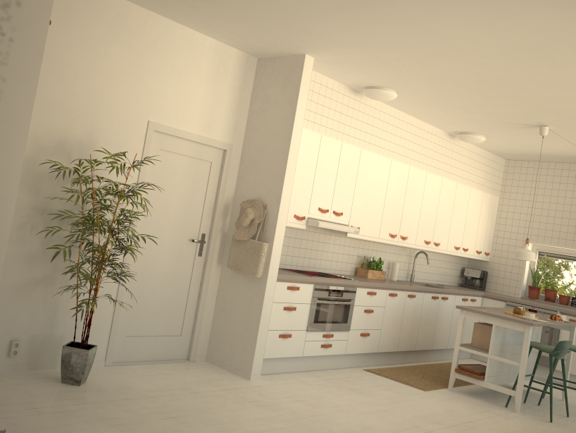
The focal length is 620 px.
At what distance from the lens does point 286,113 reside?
557cm

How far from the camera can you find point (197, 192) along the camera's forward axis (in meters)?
5.61

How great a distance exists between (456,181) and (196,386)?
4.85 m

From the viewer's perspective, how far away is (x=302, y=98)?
218 inches

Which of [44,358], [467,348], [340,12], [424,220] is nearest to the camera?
[340,12]

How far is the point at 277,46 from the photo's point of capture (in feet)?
17.7

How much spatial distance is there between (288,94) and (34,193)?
234 cm

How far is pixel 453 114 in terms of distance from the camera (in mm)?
6941

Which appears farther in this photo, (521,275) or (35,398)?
(521,275)

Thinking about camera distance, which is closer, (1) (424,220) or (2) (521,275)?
(1) (424,220)

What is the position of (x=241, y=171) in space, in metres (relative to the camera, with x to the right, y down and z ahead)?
(-0.43, -0.42, 5.86)

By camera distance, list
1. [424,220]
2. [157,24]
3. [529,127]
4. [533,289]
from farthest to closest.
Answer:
[533,289] > [424,220] > [529,127] > [157,24]

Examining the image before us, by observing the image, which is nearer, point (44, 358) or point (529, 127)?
point (44, 358)

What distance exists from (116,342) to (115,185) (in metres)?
1.59

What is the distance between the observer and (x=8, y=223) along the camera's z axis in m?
2.61

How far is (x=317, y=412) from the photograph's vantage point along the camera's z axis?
4.87 m

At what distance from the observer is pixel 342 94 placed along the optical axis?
6397 millimetres

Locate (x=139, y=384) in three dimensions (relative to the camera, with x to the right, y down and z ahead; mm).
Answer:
(-1127, 1269, 4736)

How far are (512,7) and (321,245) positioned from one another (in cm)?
366

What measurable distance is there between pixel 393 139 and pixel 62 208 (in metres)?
3.94

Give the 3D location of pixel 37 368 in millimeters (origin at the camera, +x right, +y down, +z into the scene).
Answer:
(-1862, 1128, 4635)

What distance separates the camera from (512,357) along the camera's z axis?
669cm

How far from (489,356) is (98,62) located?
4.55m
